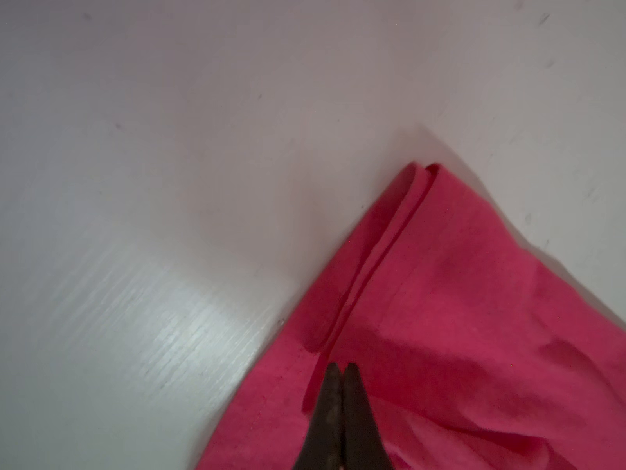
The camera sees the surface at (234, 272) at a depth of 4.5 inches.
The surface at (445, 217) and the surface at (271, 168) are 3.0 inches apart.
The surface at (567, 326) appears at a camera distance of 5.0 inches.
